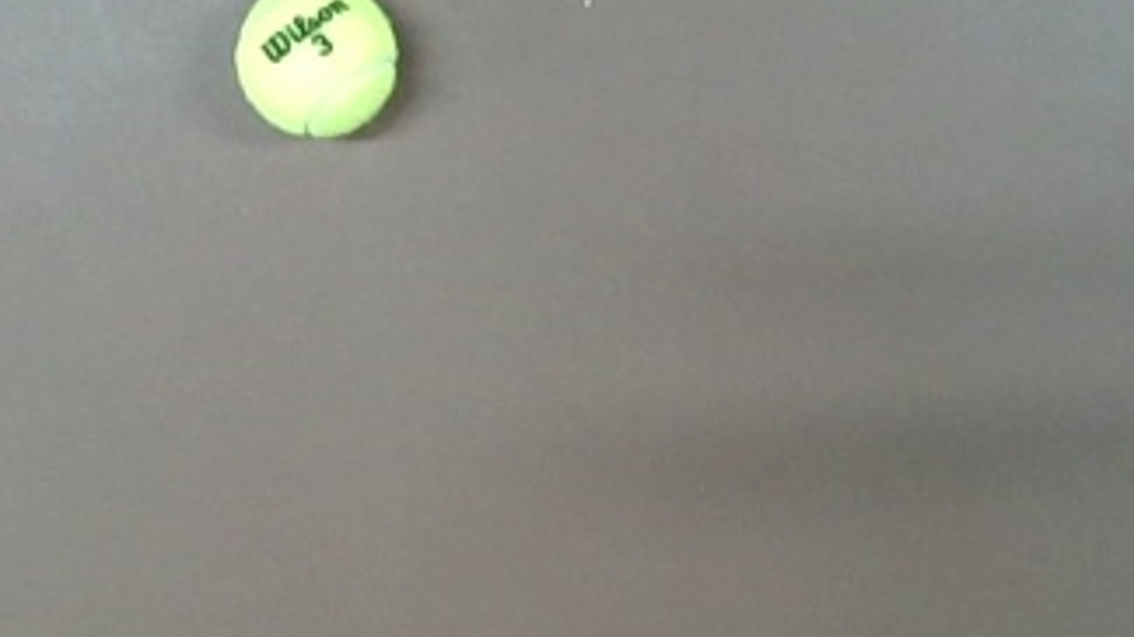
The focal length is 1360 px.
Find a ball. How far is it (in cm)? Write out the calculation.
Position in the image: (320, 57)
Endpoints: (236, 57), (397, 57)
Apparent size = 397 − 236 = 161 px
Physical size ≈ 6.7 cm
Depth = focal length × physical size / apparent size = 1360 × 6.7 / 161 = 56.6 cm
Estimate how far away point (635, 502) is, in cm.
64.6
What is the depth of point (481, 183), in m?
0.626
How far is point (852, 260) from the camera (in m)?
0.628
